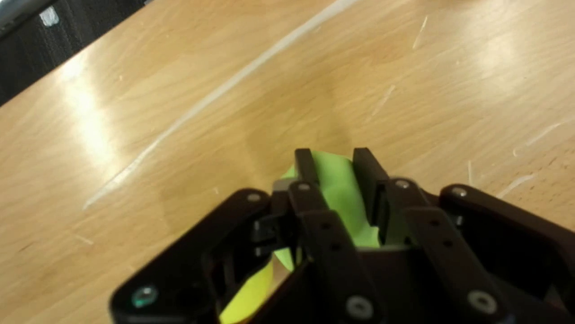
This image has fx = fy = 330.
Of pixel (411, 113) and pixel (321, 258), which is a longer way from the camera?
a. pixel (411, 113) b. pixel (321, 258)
a. pixel (411, 113)

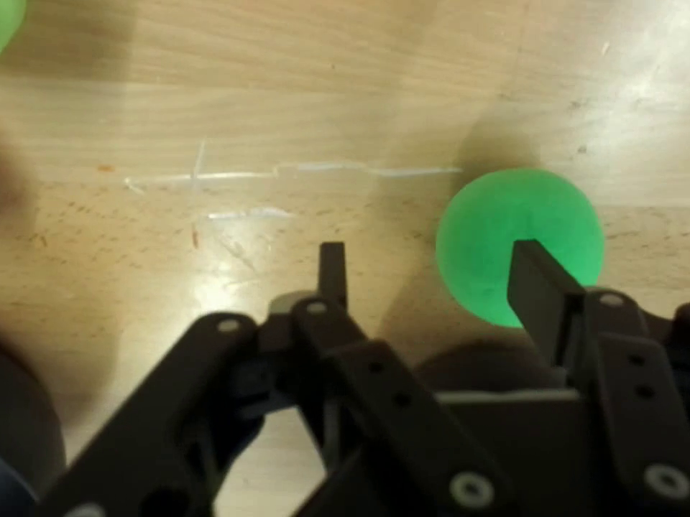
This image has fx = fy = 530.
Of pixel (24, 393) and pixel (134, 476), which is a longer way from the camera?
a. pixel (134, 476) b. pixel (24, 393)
b. pixel (24, 393)

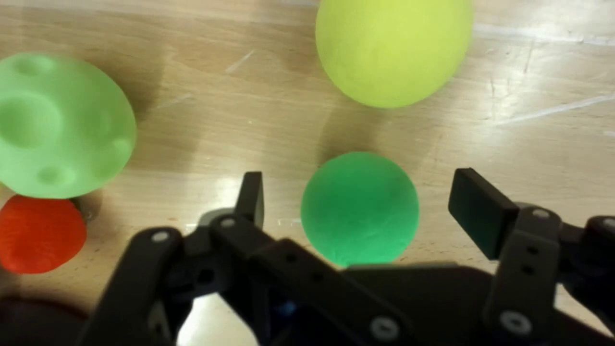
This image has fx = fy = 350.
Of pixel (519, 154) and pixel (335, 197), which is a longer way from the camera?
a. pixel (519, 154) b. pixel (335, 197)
a. pixel (519, 154)

